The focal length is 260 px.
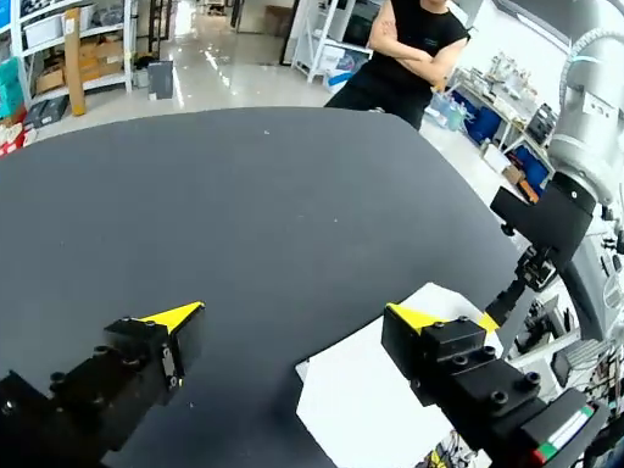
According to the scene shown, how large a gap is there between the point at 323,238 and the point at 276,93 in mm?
2415

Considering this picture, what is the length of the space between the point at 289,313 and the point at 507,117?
4.41m

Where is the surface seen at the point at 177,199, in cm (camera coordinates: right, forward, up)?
(-18.4, 31.7, 4.6)

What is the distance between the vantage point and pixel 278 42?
367.5 centimetres

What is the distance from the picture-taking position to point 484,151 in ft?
10.65

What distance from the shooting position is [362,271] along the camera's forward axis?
0.34 meters

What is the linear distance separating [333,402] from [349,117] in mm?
626

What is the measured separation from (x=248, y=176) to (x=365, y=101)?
0.96 m

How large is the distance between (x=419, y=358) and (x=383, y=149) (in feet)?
1.82

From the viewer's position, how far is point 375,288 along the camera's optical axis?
0.33 m

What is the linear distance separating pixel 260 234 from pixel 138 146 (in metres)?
0.27

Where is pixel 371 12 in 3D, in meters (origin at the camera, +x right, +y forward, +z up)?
(0.758, 2.140, 2.574)

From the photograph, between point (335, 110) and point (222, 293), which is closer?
point (222, 293)

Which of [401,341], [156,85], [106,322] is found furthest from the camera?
[156,85]

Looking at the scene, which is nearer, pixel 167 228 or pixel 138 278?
pixel 138 278

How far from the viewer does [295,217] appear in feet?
1.18

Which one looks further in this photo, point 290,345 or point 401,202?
point 401,202

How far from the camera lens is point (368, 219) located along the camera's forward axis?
0.40 meters

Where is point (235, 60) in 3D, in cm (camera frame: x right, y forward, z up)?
(-95.6, 265.9, 222.8)

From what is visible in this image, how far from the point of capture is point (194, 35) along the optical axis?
318.9 cm

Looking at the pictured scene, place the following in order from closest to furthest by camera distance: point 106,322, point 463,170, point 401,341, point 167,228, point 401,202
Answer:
point 401,341 < point 106,322 < point 167,228 < point 401,202 < point 463,170

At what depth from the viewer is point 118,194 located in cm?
28.7

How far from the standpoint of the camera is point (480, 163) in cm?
296.3
